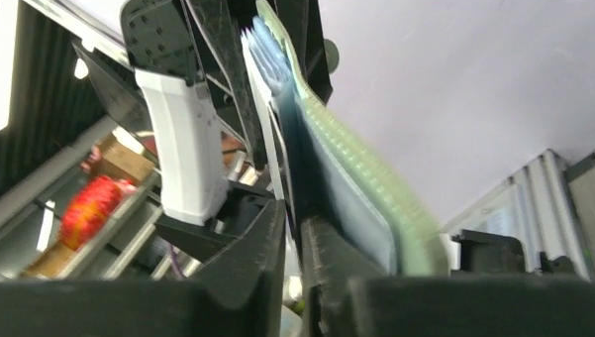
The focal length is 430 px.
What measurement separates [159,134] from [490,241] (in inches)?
13.16

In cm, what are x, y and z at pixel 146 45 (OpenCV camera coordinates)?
(-11.5, -9.3, 32.2)

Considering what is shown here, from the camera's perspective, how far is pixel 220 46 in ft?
0.644

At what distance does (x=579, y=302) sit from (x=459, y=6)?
0.612 meters

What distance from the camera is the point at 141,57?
331 mm

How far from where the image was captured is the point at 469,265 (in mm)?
409

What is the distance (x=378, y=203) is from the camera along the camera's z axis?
10.3 centimetres

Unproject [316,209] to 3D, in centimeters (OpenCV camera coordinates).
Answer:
(0.6, 1.3, 13.6)

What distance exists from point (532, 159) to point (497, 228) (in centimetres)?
12.6

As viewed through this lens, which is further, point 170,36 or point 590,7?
point 590,7

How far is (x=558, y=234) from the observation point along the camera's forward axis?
53.3 centimetres

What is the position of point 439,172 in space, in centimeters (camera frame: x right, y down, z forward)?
(24.5, 0.7, 73.8)

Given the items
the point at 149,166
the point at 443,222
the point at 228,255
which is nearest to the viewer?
the point at 228,255

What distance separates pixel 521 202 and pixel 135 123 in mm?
657

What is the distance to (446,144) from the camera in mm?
700

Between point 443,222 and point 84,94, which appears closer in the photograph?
point 443,222

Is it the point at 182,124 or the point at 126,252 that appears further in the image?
the point at 126,252

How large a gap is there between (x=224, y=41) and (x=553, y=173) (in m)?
0.580

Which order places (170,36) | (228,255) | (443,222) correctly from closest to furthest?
(228,255) < (170,36) < (443,222)

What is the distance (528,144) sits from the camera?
2.156ft

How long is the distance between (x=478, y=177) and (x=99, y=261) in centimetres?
382.3

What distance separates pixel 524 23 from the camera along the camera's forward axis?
0.556 m

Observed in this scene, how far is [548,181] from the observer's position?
2.004ft
